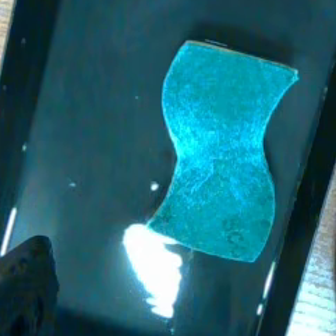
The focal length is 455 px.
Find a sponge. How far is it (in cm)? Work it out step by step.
Pixel: (219, 165)
Edges: (201, 251), (235, 51)
Span in pixels = sqrt((235 - 201)^2 + (251 - 51)^2) = 203 px
Actual span ≈ 11.5 cm
Depth = focal length * actual span / span in pixels = 455 * 11.5 / 203 = 25.8 cm
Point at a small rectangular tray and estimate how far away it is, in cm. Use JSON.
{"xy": [36, 102], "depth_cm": 28.0}
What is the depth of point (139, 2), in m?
0.277
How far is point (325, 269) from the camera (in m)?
0.293
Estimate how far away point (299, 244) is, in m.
0.271
